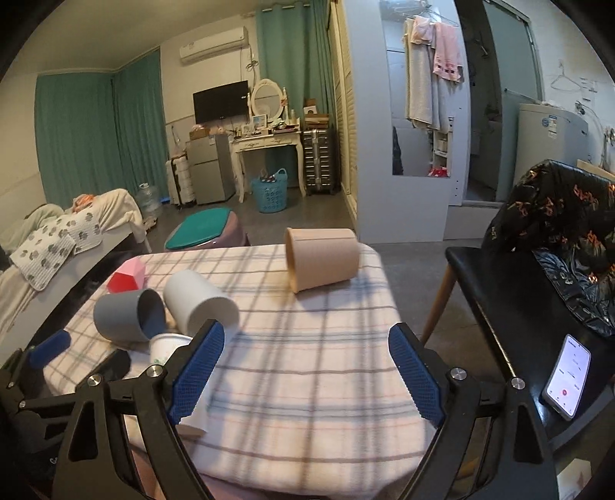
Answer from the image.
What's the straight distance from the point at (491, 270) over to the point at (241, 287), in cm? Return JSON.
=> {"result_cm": 53.3}
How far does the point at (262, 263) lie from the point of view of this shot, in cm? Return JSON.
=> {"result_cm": 40.4}
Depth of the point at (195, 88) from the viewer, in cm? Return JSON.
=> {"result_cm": 217.0}
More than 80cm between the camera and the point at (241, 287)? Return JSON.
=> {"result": false}
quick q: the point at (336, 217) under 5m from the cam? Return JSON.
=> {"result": true}
